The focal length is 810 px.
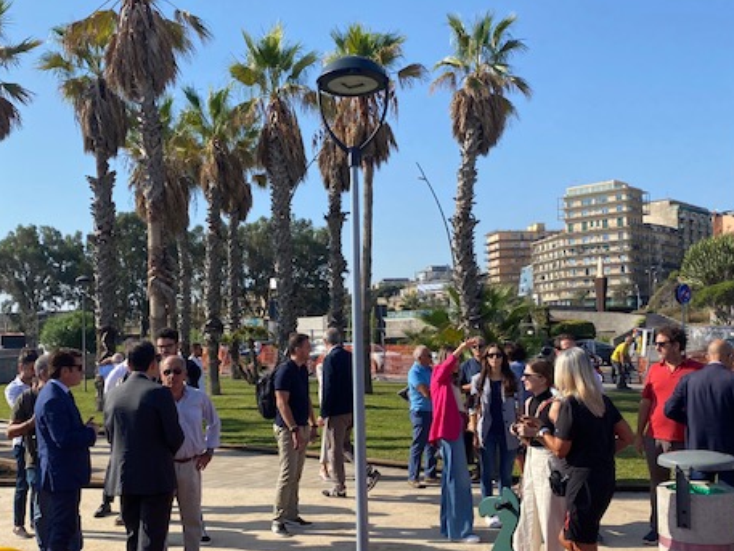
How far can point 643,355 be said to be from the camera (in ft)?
97.8

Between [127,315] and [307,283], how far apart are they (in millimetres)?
14603

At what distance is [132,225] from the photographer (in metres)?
61.2

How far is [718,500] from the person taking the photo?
19.0ft

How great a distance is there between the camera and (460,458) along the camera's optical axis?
7527 millimetres

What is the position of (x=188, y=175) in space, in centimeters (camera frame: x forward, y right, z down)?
(2955, -657, -366)

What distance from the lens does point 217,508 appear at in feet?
30.7

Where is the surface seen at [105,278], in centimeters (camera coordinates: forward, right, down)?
(2125, -700, 9)

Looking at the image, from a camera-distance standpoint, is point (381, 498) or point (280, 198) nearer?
point (381, 498)

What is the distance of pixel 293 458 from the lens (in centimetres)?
801

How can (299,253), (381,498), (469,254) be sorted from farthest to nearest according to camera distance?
(299,253)
(469,254)
(381,498)

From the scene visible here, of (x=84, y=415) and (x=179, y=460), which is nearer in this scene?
(x=179, y=460)

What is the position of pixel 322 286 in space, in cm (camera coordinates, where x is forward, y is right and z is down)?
(6653, -374, 94)

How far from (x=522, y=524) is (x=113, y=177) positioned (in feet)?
60.5

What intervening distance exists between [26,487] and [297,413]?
2.94 m

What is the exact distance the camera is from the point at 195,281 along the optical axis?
6328 cm

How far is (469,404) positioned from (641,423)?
2.15 metres

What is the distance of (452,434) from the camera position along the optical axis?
24.9ft

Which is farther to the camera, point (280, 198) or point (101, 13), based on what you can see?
point (280, 198)

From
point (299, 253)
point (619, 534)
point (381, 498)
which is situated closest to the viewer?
point (619, 534)

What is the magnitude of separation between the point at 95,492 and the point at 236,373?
24.0 meters

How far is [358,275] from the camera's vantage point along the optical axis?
6.52 meters

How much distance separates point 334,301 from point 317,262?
127 ft
